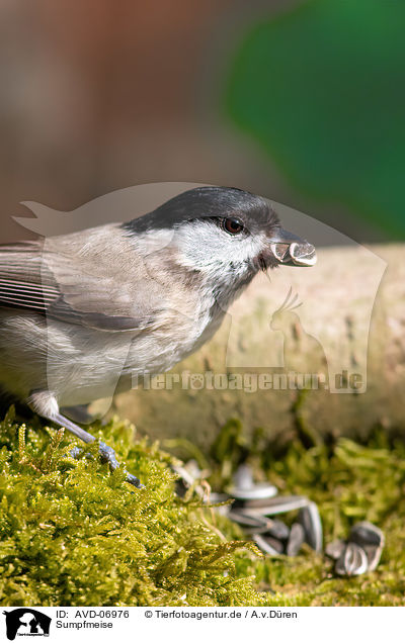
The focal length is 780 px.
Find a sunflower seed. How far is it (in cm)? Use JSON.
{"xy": [276, 504], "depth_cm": 15.2}
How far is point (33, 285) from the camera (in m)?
0.12
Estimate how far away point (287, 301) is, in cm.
15.1
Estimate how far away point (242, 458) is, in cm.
16.9
